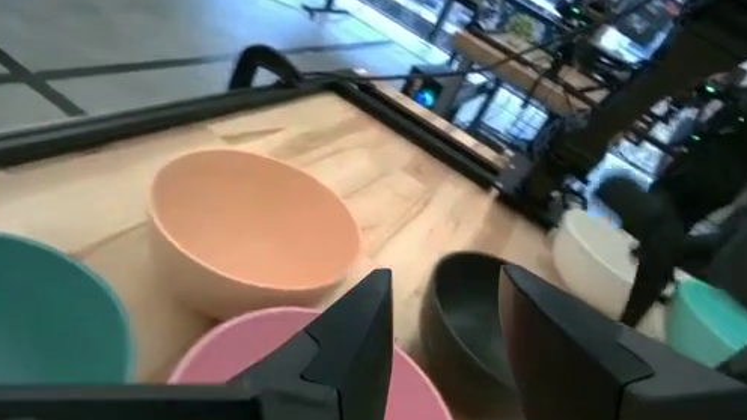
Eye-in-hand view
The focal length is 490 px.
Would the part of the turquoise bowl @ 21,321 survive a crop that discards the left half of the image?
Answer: no
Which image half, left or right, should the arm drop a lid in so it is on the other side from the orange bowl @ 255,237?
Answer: right
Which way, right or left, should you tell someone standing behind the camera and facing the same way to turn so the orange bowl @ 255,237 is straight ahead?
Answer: left
